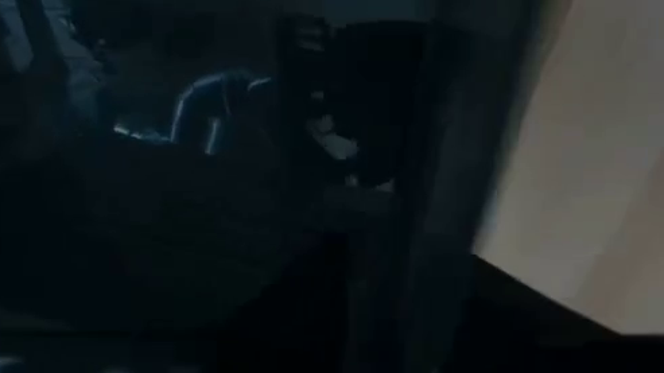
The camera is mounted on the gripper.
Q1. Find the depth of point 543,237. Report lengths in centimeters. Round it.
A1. approximately 18 cm

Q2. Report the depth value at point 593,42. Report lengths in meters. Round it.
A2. approximately 0.14 m

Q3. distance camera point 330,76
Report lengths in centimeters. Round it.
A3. approximately 14 cm

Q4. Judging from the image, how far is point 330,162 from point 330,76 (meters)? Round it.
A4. approximately 0.03 m

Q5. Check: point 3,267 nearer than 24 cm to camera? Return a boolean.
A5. true

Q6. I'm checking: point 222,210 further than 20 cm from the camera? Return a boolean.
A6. false

